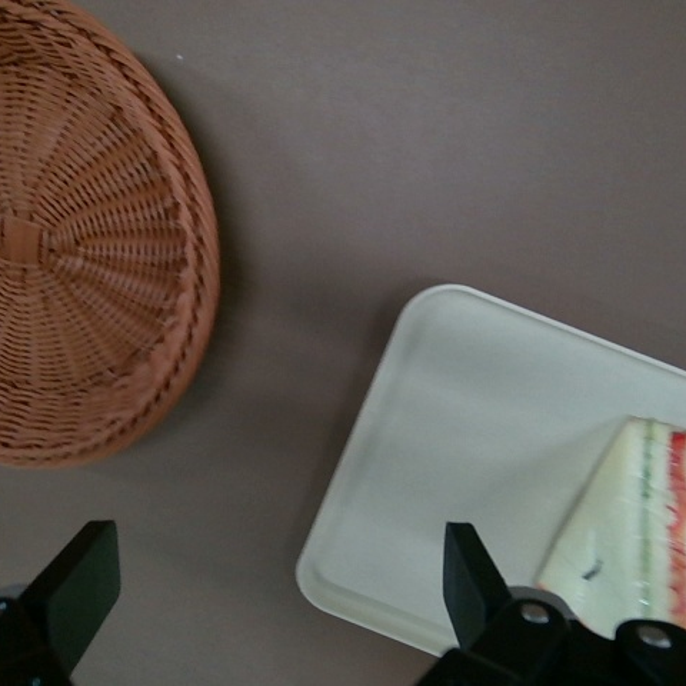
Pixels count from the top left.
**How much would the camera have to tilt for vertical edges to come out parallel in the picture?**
approximately 74 deg

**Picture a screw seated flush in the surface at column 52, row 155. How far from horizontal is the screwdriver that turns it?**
approximately 86 deg

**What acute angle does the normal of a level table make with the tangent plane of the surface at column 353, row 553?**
approximately 88 deg

